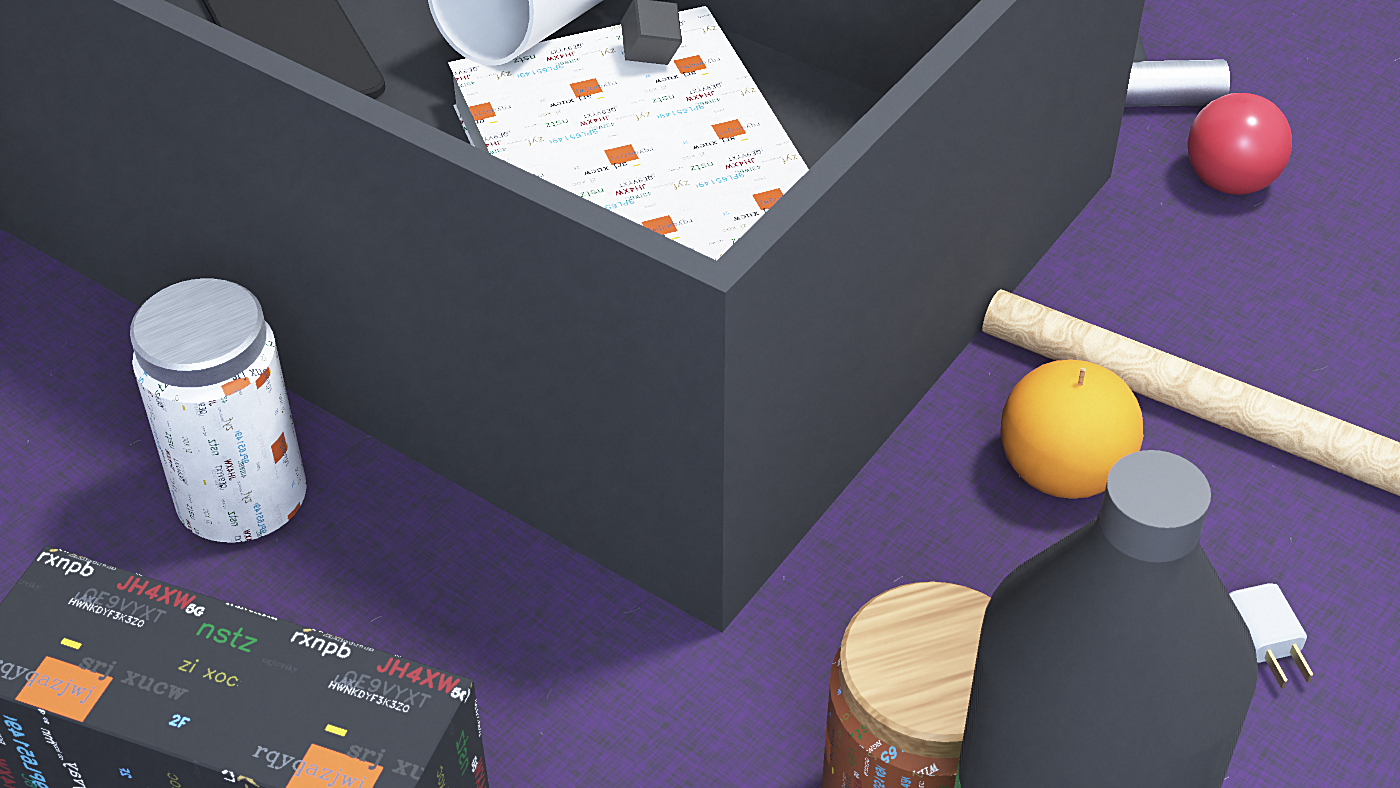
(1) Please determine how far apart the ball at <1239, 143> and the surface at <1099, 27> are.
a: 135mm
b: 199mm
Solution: a
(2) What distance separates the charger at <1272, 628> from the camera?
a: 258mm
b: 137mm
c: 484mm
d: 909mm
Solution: d
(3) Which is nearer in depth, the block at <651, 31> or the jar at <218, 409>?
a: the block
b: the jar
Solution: b
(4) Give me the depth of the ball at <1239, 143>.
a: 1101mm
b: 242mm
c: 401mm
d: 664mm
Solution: a
